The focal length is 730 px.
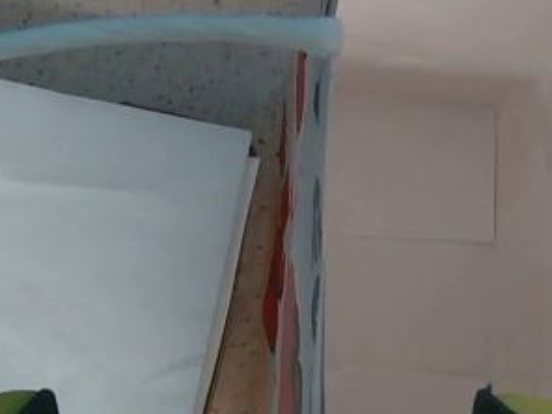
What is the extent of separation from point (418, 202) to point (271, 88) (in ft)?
0.306

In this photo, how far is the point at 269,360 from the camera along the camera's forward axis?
327 millimetres

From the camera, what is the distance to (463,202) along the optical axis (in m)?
0.364

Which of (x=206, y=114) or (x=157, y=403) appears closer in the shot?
(x=157, y=403)

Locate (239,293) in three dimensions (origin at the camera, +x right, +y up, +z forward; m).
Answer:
(-0.018, -0.041, 0.352)

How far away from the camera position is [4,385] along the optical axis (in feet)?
0.931

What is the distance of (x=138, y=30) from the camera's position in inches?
14.35

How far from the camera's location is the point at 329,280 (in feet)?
1.167

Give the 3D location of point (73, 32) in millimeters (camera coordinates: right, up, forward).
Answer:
(-103, 89, 362)

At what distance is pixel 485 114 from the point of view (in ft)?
1.216

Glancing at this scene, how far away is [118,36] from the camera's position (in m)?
0.365

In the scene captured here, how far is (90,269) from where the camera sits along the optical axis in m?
0.291

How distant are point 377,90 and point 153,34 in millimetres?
117

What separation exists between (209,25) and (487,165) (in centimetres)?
15.7

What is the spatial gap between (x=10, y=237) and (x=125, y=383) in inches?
2.93

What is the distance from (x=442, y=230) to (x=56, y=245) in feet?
0.605

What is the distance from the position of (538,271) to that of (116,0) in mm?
244

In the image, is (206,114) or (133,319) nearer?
(133,319)

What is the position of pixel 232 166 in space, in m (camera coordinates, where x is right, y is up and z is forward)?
(-0.018, 0.017, 0.297)

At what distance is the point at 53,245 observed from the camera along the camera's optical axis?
291mm
